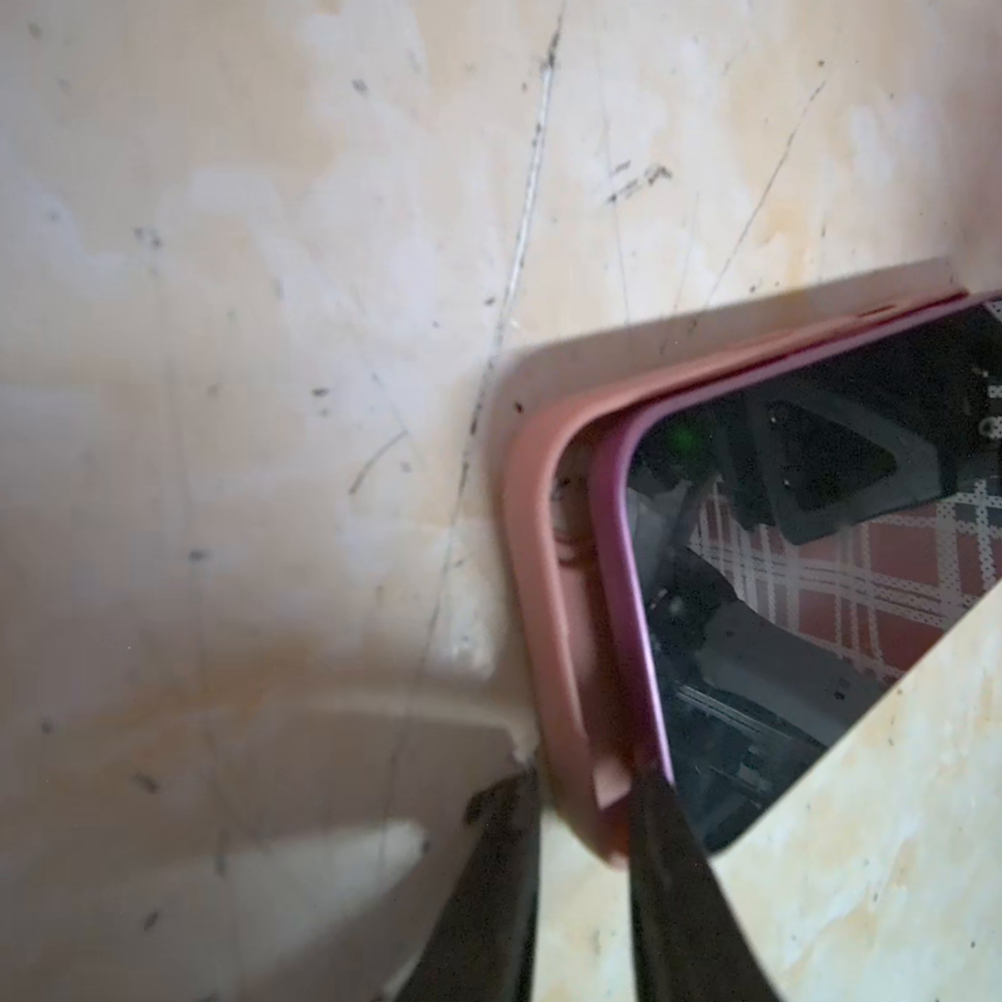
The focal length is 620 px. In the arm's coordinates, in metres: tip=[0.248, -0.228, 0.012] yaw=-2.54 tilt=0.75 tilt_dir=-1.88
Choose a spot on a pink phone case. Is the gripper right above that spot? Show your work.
Pink phone case: at (584, 722)
Where the gripper would land: (569, 811)
Error right in the picture: about 0.003 m
Error up in the picture: about 0.012 m
Picture right, in the arm's axes = (cos(yaw), sin(yaw)) = (cos(-2.54), sin(-2.54)) = (-0.824, -0.566)
Picture up, in the arm's axes = (-sin(yaw), cos(yaw)) = (0.566, -0.824)
Move = error right * picture right + error up * picture up = 0.003 * (-0.824, -0.566) + 0.012 * (0.566, -0.824) = (0.004, -0.012) m
New position = tip + move = (0.248, -0.228) + (0.004, -0.012) = (0.252, -0.240) m
Length of the move = sqrt(0.004^2 + (-0.012)^2) = 0.013 m
Lined up (within 0.02 m)? 0.013 < 0.02, so yes
